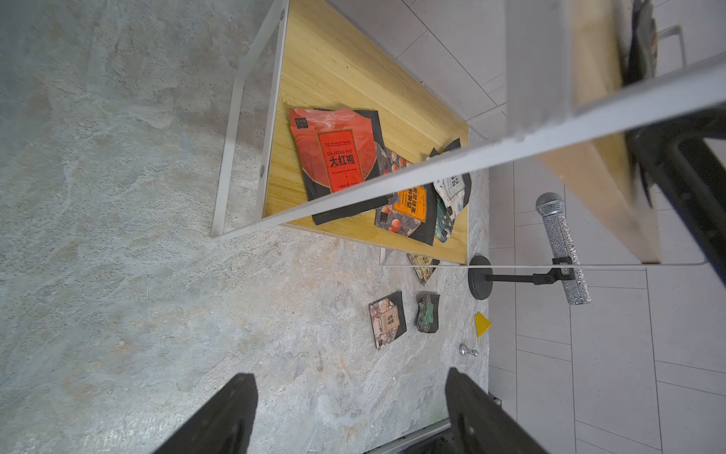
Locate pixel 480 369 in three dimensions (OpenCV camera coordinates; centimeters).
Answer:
(33.2, 31.9, 66.2)

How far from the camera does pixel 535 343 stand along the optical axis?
66.6 cm

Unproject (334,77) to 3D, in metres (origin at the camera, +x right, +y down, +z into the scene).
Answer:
(-0.017, -0.134, 0.226)

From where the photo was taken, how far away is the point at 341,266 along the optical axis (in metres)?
0.412

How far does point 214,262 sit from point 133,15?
0.850ft

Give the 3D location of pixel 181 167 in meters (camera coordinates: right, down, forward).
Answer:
(-0.194, -0.075, 0.287)

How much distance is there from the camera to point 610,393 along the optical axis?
54.9 cm

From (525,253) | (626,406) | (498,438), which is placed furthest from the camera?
(525,253)

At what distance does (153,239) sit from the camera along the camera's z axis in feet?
0.876

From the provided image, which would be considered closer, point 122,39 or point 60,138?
point 60,138

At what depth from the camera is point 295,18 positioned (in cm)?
20.7

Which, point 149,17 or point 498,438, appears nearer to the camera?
point 498,438

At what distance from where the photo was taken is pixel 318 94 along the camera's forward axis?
0.708 ft

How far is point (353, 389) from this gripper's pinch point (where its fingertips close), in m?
0.365

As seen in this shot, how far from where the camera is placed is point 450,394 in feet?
0.295

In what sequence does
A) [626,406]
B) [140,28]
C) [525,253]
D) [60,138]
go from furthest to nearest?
[525,253]
[626,406]
[140,28]
[60,138]

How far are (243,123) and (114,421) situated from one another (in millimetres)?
327

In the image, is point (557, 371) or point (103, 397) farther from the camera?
point (557, 371)

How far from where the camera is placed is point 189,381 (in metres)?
0.279

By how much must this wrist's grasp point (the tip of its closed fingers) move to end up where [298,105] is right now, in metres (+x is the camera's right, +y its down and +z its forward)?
(-0.044, -0.150, 0.108)

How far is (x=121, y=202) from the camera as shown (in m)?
0.254

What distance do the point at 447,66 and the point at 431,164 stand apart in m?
0.627

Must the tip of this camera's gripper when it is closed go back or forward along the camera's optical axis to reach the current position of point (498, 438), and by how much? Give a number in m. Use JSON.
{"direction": "back", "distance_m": 0.033}

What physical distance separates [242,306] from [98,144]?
0.691 ft

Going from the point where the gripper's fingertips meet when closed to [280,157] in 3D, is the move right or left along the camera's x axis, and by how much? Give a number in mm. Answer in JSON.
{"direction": "left", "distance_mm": 55}

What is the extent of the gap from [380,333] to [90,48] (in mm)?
494

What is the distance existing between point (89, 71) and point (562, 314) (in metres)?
0.929
